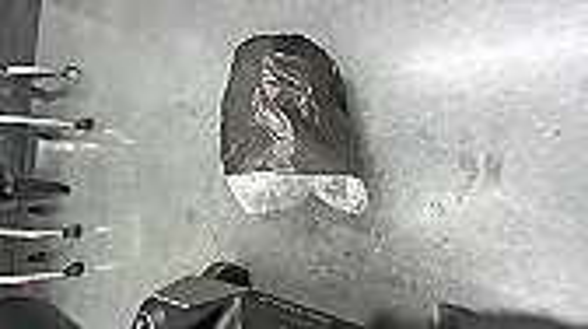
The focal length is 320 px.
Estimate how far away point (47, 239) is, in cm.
175.1
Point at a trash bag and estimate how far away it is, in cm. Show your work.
Pixel: (288, 145)
Endpoints: (294, 36), (294, 201)
Size in pixels = 201 - 36 = 165 px
Physical size ≈ 31.3 cm
Depth = focal length · physical size / size in pixels = 320 · 31.3 / 165 = 60.7 cm
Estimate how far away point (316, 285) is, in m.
0.721
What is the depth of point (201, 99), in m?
1.029
